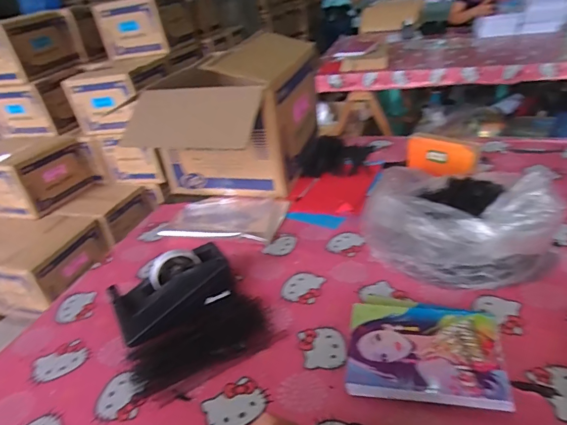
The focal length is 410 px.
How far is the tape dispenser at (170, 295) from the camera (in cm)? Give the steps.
Opposite edges: (116, 316), (227, 260)
True size ≈ 21.0 cm
Apparent size = √((227 - 116)² + (316 - 260)²) = 124 px
Depth = focal length × true size / apparent size = 410 × 21.0 / 124 = 69.4 cm
